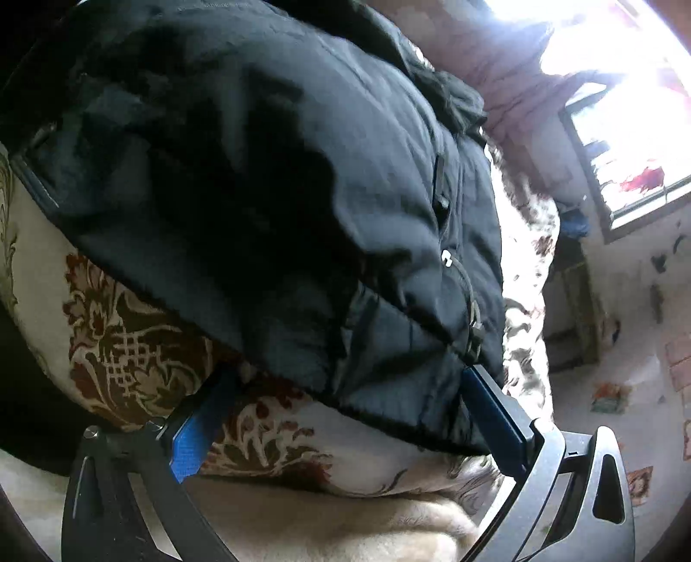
Question: Estimate the real-world distance between point (523, 433) and point (239, 419). A rough figure will do. Tell me briefly.
Answer: A string stretched from point (523, 433) to point (239, 419) would measure 12 cm.

Question: Which sits further from the lens, point (180, 352) or point (523, 433)? Tell me briefly.
Answer: Of point (523, 433) and point (180, 352), the camera is farther from point (180, 352).

Question: What is the distance between the camera and point (543, 249)? A rough figure will do. Tell me briefly.
Answer: Seen from the camera, point (543, 249) lies at a depth of 81 cm.

